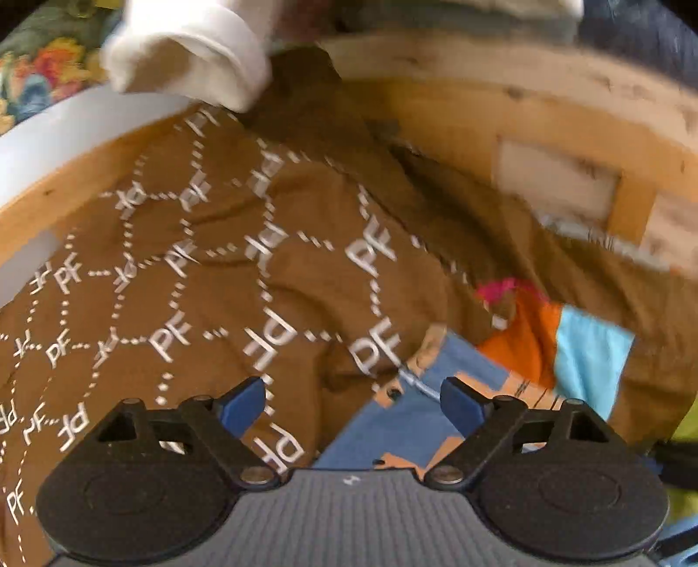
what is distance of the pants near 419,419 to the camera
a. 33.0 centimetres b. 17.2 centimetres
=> b
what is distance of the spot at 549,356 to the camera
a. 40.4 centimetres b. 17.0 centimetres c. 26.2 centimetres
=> b
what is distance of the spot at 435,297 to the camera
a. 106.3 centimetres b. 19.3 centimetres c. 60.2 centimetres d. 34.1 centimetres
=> b
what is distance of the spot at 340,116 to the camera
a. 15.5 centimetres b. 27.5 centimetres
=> b
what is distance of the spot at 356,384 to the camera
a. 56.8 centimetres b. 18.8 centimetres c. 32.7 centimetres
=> b
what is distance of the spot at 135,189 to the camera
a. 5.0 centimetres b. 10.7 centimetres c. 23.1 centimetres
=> c
